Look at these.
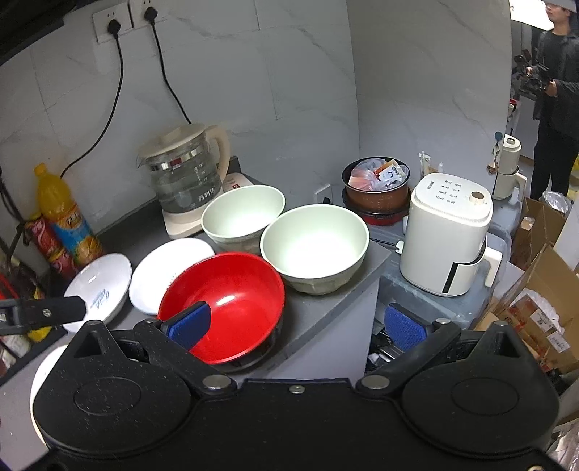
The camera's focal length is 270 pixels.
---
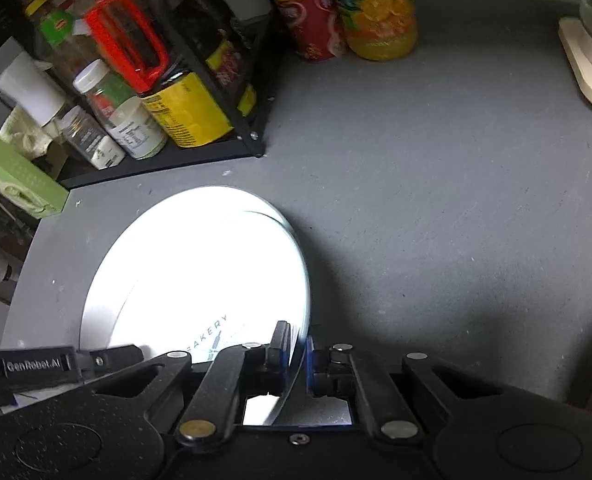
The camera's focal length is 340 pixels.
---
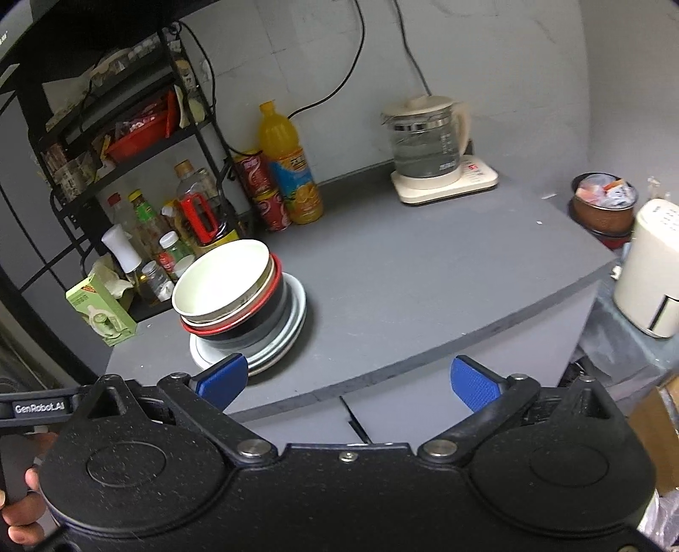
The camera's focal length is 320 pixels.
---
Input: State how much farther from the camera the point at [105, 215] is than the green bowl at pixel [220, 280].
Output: 22.8 centimetres
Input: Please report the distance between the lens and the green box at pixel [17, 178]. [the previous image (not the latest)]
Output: 34.6 centimetres
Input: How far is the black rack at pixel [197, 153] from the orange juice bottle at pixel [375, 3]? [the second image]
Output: 22.4 centimetres
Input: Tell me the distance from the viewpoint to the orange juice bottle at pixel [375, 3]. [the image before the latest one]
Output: 25.6 centimetres
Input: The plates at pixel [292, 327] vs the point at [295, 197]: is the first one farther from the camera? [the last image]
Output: No
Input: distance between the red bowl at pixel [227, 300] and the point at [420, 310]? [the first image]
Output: 49.5 centimetres
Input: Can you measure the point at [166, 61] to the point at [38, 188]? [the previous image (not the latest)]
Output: 30.0 centimetres
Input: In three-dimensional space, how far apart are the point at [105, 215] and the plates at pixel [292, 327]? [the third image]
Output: 64.5 centimetres
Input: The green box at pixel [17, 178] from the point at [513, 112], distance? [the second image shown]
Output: 57.3 centimetres
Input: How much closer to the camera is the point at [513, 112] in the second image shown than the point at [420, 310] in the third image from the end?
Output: 38.8 centimetres
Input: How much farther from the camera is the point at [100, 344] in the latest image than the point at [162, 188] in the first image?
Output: 16.4 centimetres
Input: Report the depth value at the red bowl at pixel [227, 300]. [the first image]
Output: 36.4 centimetres
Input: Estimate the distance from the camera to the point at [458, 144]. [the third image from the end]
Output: 70.1 centimetres
